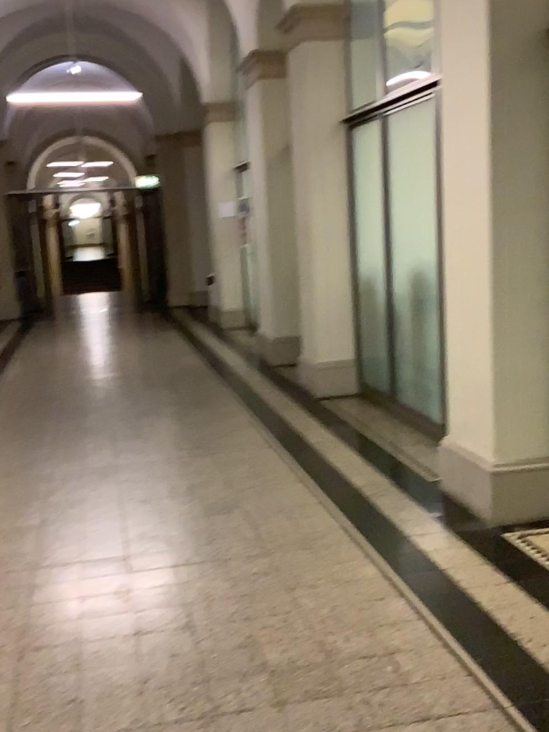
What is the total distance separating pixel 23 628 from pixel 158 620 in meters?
0.50

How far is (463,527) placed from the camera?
4.10 meters

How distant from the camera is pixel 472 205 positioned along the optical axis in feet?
13.9

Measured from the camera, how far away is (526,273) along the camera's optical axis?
4023mm

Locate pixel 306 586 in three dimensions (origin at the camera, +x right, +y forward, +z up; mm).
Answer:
(127, 3559, -866)

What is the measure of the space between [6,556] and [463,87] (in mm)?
3024

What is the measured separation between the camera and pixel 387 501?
4504mm

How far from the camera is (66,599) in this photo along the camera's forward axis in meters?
3.53

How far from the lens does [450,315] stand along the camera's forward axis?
15.1 ft

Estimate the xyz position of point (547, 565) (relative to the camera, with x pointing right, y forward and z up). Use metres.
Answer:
(1.10, 3.65, -0.80)

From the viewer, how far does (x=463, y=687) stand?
2741 mm

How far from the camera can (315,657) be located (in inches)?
117

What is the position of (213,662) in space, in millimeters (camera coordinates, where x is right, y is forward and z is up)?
(-199, 2977, -974)

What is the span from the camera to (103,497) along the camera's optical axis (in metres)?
4.79
